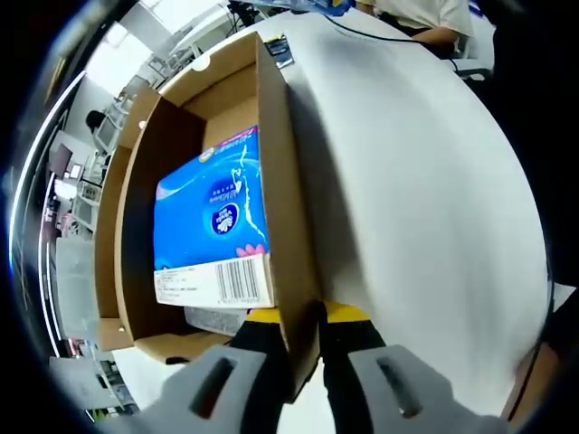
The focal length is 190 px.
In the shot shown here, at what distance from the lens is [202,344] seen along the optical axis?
0.105 meters

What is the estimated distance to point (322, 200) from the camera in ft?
0.528

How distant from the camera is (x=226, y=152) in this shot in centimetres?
12.5

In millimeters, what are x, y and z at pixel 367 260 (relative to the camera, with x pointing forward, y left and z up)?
(140, -50, -32)

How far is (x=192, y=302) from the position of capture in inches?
4.03

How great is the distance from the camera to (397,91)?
0.159m

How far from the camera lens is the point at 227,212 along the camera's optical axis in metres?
0.112

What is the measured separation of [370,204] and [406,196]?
1.26 inches

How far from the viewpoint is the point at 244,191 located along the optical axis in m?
0.111

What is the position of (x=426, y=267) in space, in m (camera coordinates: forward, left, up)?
(0.123, -0.097, -0.037)

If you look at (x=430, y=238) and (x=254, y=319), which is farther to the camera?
(x=430, y=238)

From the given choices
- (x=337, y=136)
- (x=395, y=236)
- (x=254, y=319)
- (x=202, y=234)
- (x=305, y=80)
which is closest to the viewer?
(x=254, y=319)

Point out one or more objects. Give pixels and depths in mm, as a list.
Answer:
- blue tissue pack (213, 226): 113 mm
- white table (416, 181): 138 mm
- open brown cardboard shoe box (271, 136): 108 mm

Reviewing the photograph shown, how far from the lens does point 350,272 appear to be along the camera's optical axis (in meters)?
0.142

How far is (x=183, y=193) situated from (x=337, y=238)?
131 millimetres

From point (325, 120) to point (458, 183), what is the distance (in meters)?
0.143

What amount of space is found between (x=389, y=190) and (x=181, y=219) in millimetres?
167

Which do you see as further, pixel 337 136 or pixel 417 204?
pixel 337 136
